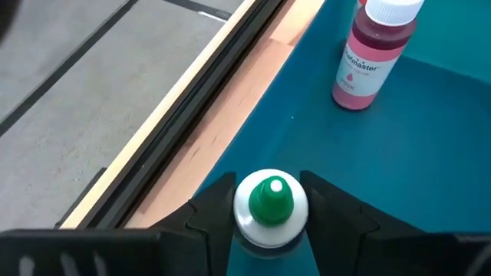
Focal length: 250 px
<question>Using column numbers that increase to the right, is the column of the white cap at (247, 221) the smaller number compared with the red bottles at (372, 54)?</question>
<answer>yes</answer>
<question>Sorting items by how far they are from the camera, farthest first, does the green-topped food coloring bottle at (270, 201) come after the red bottles at (372, 54)?</question>
<answer>yes</answer>
<question>Taking x as the pixel column, increasing rightward, which object would argmax over x return: the green-topped food coloring bottle at (270, 201) or the red bottles at (372, 54)?</question>
<answer>the red bottles</answer>
